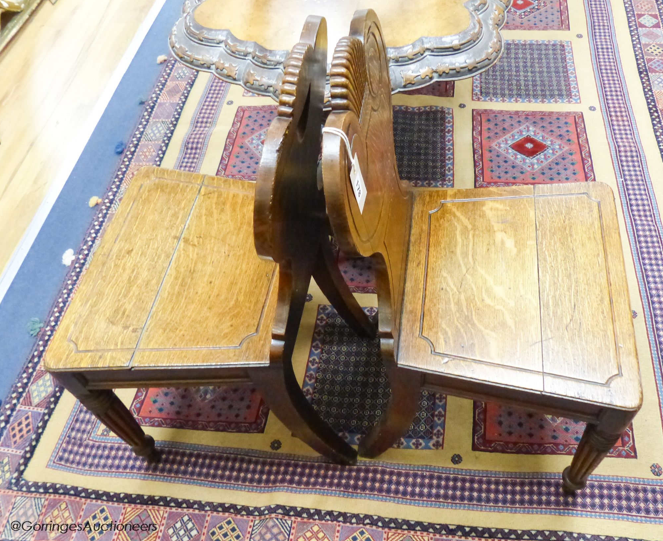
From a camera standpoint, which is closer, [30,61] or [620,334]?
[620,334]

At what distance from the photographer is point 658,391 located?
1.52 metres

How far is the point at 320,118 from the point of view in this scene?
1080 mm

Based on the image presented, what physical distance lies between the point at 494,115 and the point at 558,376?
148cm

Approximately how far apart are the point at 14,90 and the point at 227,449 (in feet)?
7.38

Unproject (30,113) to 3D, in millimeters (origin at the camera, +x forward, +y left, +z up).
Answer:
(2579, 1465, 763)

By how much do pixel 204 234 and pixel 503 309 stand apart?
0.74 metres

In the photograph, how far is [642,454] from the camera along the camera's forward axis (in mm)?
1436

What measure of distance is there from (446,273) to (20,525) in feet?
4.42

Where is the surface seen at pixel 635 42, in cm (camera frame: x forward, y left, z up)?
(239, -137, 103)

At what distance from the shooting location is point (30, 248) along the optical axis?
206 centimetres

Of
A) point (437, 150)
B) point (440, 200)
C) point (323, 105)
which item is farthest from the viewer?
point (437, 150)

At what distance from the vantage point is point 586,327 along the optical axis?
109 cm

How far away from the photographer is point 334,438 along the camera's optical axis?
4.65 ft

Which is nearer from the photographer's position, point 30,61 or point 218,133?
point 218,133

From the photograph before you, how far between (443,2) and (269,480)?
1.40 m

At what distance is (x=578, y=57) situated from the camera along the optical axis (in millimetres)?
2368

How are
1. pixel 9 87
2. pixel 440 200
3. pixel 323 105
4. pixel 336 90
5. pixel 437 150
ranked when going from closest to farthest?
pixel 336 90 → pixel 323 105 → pixel 440 200 → pixel 437 150 → pixel 9 87

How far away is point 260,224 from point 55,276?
145 cm

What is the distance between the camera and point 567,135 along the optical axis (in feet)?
6.95

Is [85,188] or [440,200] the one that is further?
[85,188]

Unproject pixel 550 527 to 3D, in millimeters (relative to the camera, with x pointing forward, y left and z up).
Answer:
(1351, -558, -653)

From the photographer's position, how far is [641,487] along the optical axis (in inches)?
54.7
